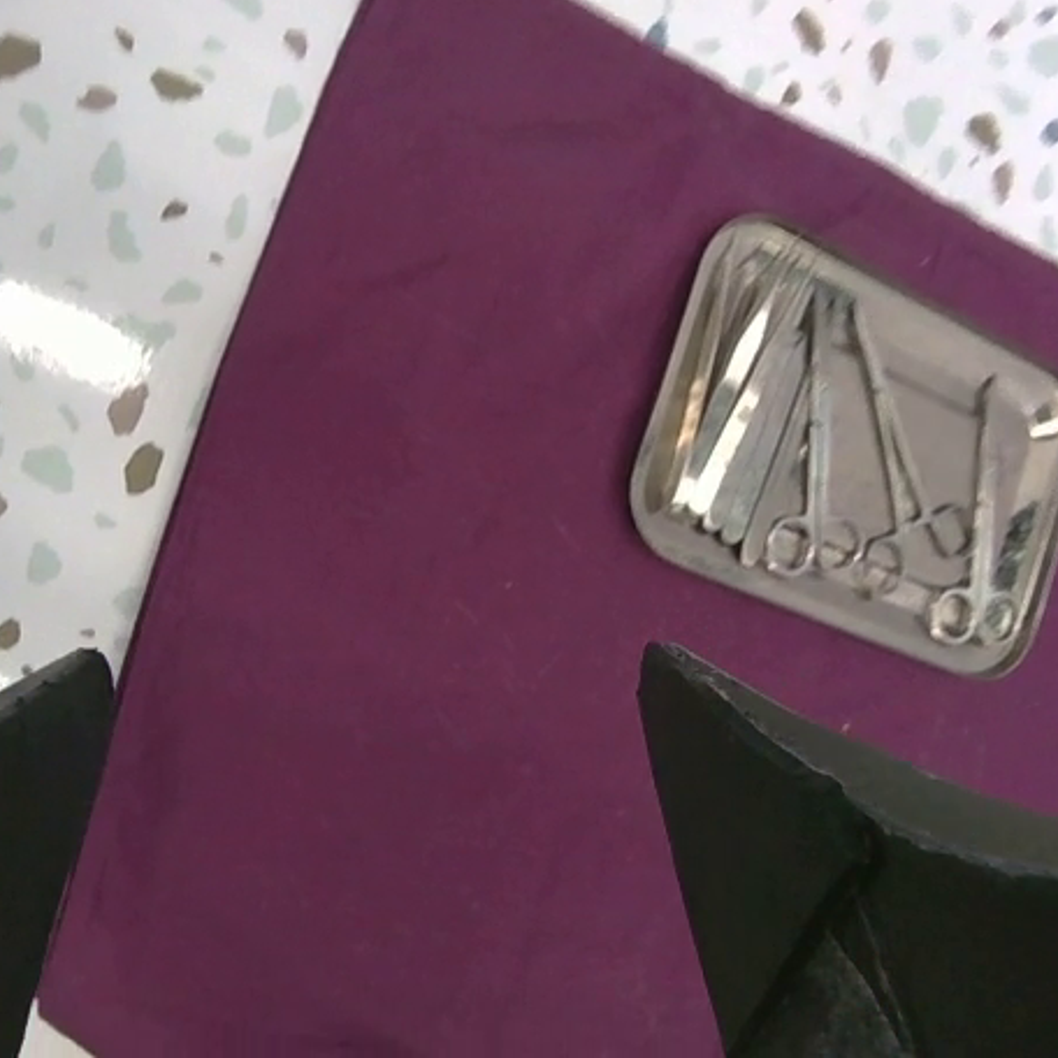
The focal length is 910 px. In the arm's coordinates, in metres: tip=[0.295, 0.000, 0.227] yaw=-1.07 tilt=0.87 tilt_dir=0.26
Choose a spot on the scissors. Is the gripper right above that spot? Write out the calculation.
Scissors: pixel (964, 611)
Where the gripper would land: (246, 570)
Offset right in the picture ≈ 0.357 m
Offset up in the picture ≈ -0.024 m
Picture right, in the arm's axes = (cos(yaw), sin(yaw)) = (cos(-1.07), sin(-1.07)) = (0.480, -0.877)
Picture up, in the arm's axes = (-sin(yaw), cos(yaw)) = (0.877, 0.480)
Move = offset right × picture right + offset up × picture up = 0.357 × (0.480, -0.877) + (-0.024) × (0.877, 0.480) = (0.150, -0.325) m
Goal = tip + move = (0.295, 0.000) + (0.150, -0.325) = (0.445, -0.325) m
Length of the move = √(0.150² + (-0.325)²) = 0.358 m
Lined up (within 0.02 m)? 0.358 ≥ 0.02, so no
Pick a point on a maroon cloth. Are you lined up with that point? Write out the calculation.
Maroon cloth: pixel (377, 831)
Where the gripper would land: (246, 570)
Offset right in the picture ≈ 0.054 m
Offset up in the picture ≈ -0.107 m
Picture right, in the arm's axes = (cos(yaw), sin(yaw)) = (cos(-1.07), sin(-1.07)) = (0.480, -0.877)
Picture up, in the arm's axes = (-sin(yaw), cos(yaw)) = (0.877, 0.480)
Move = offset right × picture right + offset up × picture up = 0.054 × (0.480, -0.877) + (-0.107) × (0.877, 0.480) = (-0.068, -0.099) m
Goal = tip + move = (0.295, 0.000) + (-0.068, -0.099) = (0.227, -0.099) m
Length of the move = √((-0.068)² + (-0.099)²) = 0.120 m
Lined up (within 0.02 m)? 0.120 ≥ 0.02, so no
